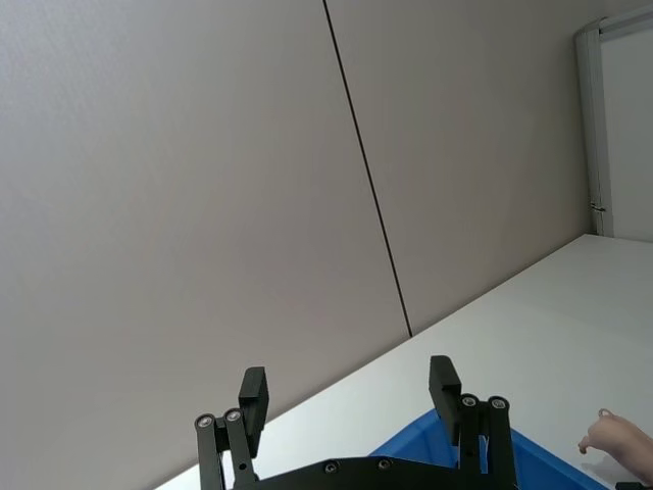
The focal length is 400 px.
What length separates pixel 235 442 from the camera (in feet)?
0.472

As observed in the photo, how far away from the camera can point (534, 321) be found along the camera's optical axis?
562 millimetres

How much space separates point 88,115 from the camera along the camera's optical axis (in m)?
0.391

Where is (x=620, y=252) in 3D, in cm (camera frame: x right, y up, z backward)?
(48.4, -2.2, -65.9)

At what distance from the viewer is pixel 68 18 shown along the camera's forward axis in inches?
14.73

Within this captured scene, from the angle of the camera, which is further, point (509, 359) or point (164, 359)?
point (509, 359)

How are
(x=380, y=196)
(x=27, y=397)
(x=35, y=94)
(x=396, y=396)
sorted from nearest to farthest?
(x=35, y=94)
(x=27, y=397)
(x=396, y=396)
(x=380, y=196)

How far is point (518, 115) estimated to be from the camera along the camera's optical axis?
0.642m

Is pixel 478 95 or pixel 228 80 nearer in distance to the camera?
pixel 228 80

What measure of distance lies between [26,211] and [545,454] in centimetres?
49.4

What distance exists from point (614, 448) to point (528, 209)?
17.68 inches

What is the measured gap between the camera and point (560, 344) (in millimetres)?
505

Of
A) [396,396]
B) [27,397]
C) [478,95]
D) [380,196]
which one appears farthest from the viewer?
[478,95]

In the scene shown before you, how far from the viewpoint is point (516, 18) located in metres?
0.609

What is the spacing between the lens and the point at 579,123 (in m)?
0.703

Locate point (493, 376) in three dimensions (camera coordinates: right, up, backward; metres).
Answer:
(0.201, -0.167, -0.487)

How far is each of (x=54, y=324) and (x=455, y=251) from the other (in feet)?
1.735

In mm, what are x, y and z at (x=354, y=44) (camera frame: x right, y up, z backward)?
(33, 245, -503)

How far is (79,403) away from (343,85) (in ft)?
1.546

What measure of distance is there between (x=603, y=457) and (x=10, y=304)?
0.570 meters

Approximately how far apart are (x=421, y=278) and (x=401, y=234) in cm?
8.0

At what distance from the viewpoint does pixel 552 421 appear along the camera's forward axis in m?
0.406

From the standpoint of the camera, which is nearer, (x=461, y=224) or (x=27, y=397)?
(x=27, y=397)
